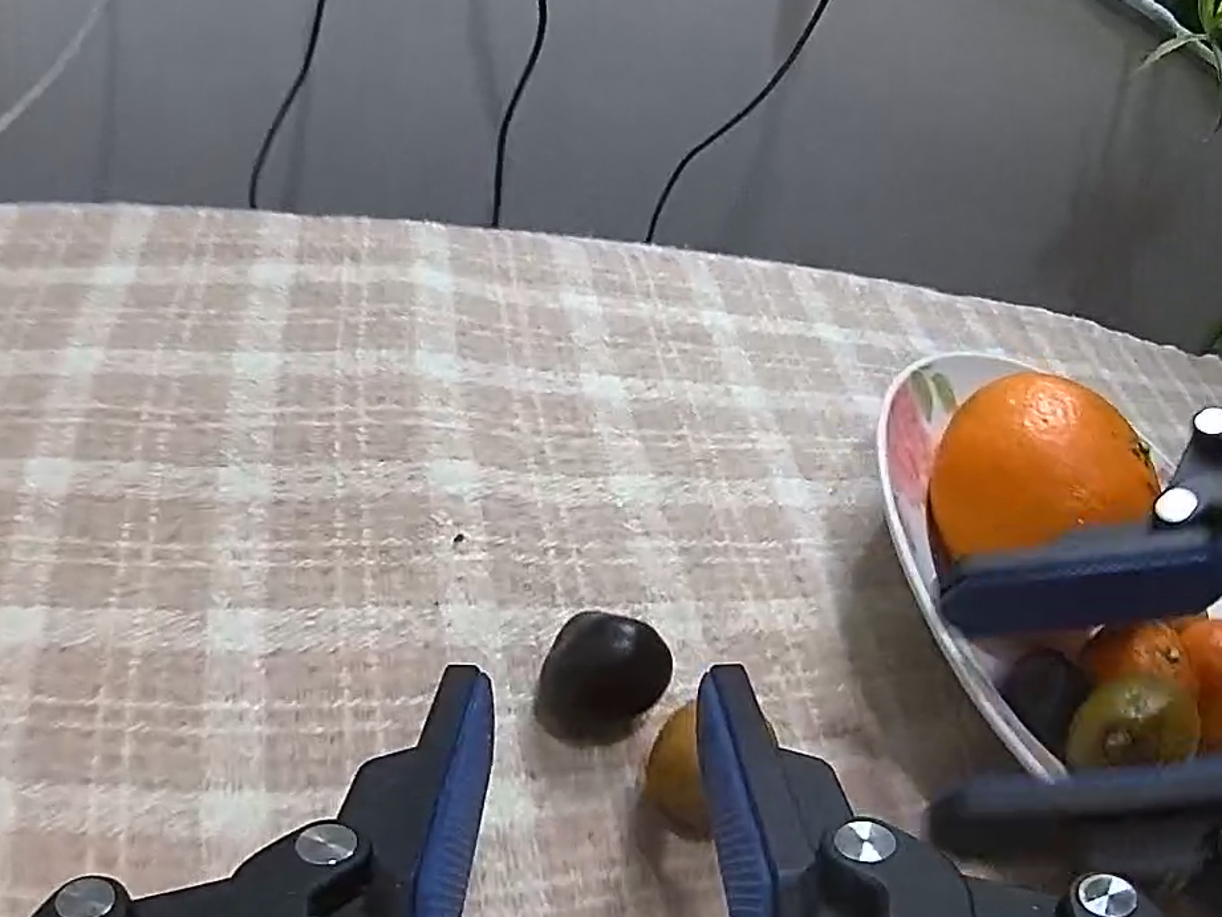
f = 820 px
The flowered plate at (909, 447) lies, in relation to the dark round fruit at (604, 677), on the right side of it in the image.
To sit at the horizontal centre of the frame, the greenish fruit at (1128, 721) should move left.
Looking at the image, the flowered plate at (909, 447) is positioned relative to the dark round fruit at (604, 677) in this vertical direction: up.
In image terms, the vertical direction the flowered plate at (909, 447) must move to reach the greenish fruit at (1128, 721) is down.
